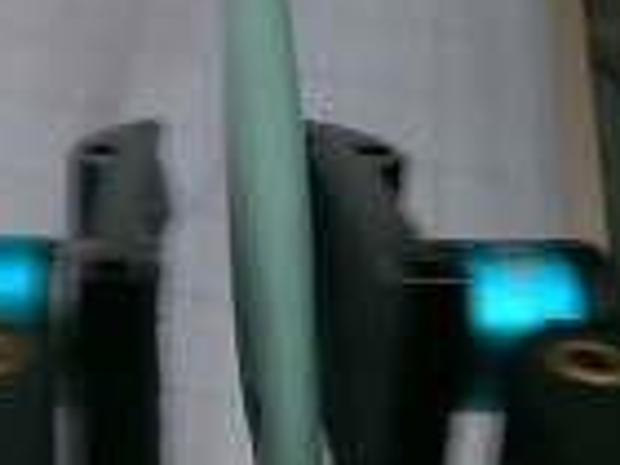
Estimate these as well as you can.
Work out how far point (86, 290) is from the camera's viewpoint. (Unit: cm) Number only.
6.8
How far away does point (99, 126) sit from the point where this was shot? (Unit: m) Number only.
0.203
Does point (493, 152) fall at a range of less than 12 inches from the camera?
Yep.
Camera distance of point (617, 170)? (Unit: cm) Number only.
33.0
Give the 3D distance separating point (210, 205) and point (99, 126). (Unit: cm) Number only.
3.0
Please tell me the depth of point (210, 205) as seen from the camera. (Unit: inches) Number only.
7.9
